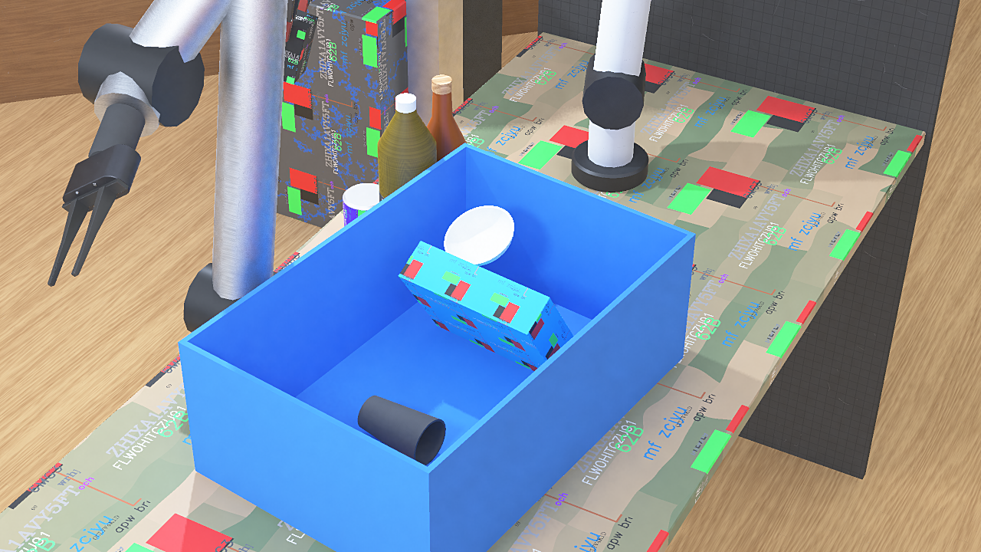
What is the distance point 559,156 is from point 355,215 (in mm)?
475

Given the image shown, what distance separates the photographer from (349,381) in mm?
2294

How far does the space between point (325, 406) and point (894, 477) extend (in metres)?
1.58

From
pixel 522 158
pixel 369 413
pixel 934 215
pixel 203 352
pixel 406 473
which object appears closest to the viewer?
pixel 406 473

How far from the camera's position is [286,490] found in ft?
6.66

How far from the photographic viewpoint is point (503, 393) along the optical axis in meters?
2.27

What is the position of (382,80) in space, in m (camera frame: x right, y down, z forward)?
(-0.254, -0.459, 3.757)

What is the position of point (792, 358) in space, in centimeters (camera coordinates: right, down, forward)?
(62.1, 16.9, 329.5)

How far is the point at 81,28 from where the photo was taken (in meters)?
4.54

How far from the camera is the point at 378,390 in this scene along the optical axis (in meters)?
2.28

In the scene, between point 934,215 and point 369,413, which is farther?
point 934,215

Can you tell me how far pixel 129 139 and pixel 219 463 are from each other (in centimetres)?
44.0

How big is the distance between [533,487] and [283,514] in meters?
0.32

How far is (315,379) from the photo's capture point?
7.518 ft

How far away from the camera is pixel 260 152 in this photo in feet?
6.91

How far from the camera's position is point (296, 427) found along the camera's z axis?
6.383 feet

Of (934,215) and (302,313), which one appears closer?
(302,313)
